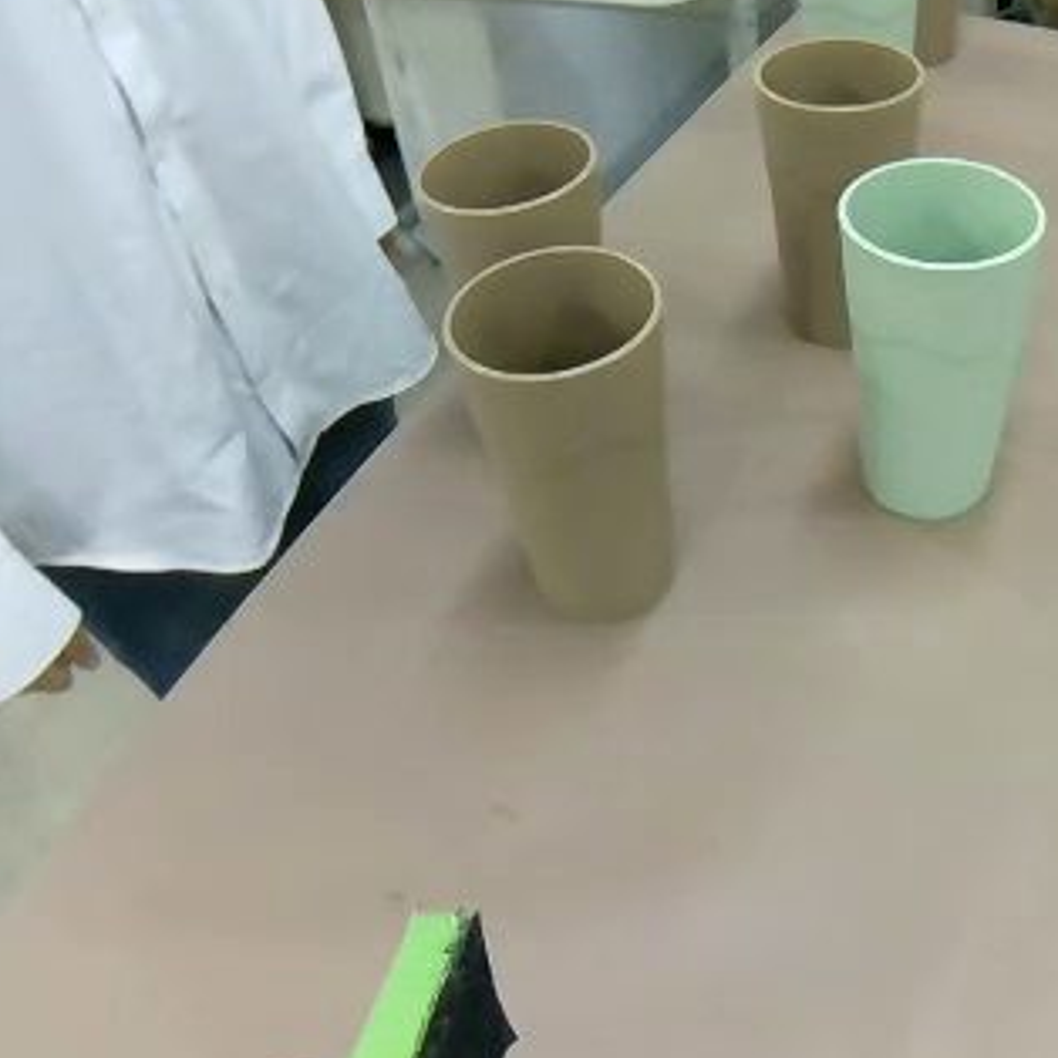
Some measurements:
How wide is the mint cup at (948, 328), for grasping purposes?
7.6 cm
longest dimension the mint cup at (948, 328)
17.3 cm
